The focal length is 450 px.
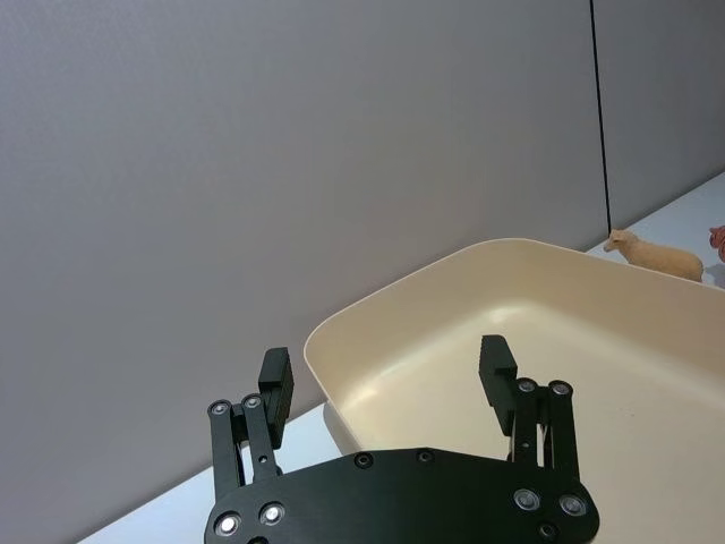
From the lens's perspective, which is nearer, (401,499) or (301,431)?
(401,499)

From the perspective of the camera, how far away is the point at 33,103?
262mm

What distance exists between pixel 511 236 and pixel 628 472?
0.27m

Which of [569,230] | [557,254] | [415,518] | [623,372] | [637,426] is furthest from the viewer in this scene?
[569,230]

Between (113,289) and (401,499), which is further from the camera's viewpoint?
(113,289)

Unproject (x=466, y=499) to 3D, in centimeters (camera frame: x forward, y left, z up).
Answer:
(11.1, -2.6, -5.7)

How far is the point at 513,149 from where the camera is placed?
0.46m

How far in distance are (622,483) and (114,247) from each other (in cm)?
36.6

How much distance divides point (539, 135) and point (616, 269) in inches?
7.46

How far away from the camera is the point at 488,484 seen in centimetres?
11.4

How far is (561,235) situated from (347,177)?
0.986 ft

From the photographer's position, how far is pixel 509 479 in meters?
0.12

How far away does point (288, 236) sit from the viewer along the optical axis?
367 millimetres

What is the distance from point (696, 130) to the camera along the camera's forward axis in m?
0.62

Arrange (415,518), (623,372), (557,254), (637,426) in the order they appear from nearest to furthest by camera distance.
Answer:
(415,518), (637,426), (623,372), (557,254)

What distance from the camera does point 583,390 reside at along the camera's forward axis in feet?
1.14

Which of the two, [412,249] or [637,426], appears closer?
[637,426]

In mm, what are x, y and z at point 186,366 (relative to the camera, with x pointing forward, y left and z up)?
(354, 139, -74)

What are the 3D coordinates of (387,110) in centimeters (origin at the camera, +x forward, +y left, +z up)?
(38.0, -2.3, 13.9)

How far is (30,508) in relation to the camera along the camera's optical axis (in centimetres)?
32.2

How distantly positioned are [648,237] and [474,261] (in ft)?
0.87

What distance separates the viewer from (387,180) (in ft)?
1.31

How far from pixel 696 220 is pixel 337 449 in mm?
537
